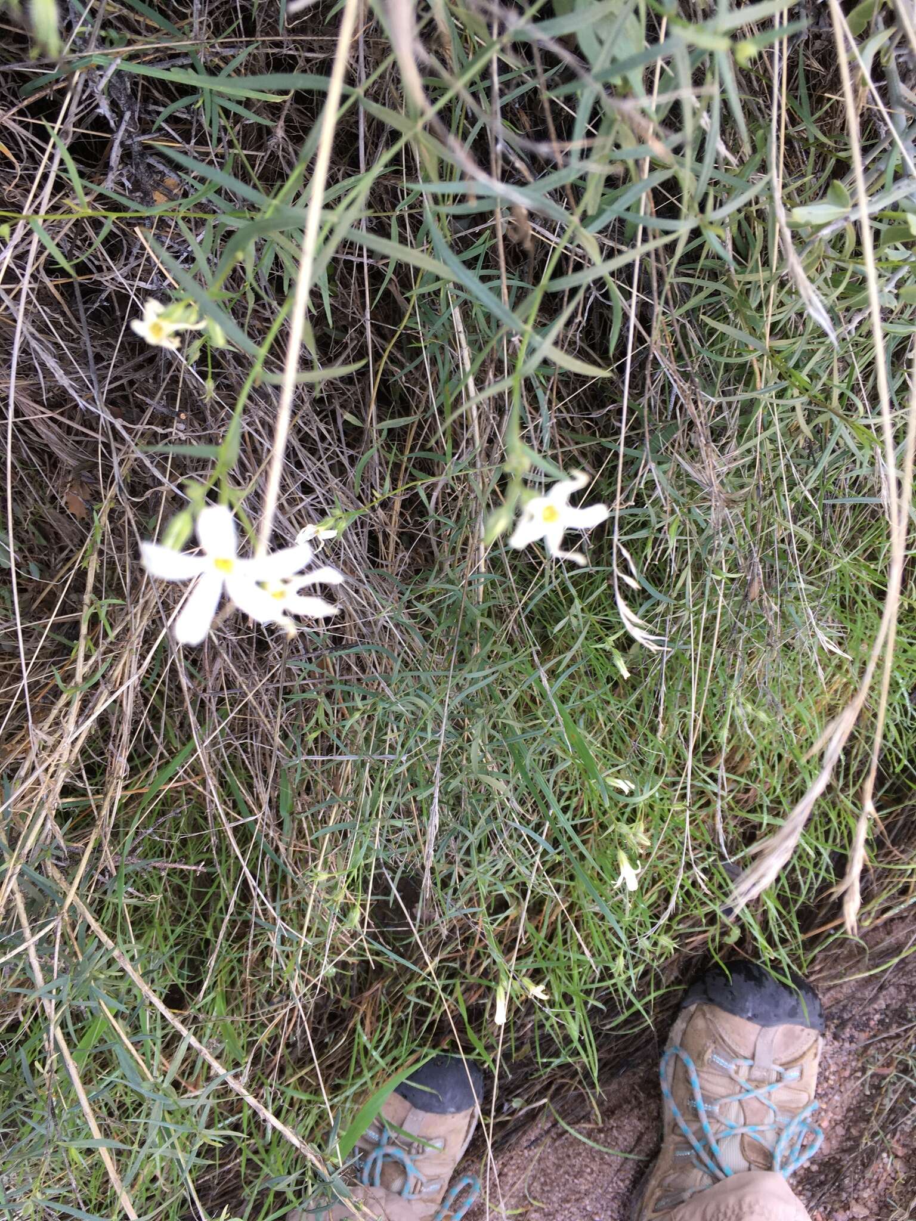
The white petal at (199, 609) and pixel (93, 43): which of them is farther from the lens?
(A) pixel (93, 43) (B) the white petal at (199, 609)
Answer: A
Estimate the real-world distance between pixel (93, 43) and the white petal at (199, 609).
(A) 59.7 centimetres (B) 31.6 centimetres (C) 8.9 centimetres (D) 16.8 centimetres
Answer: D
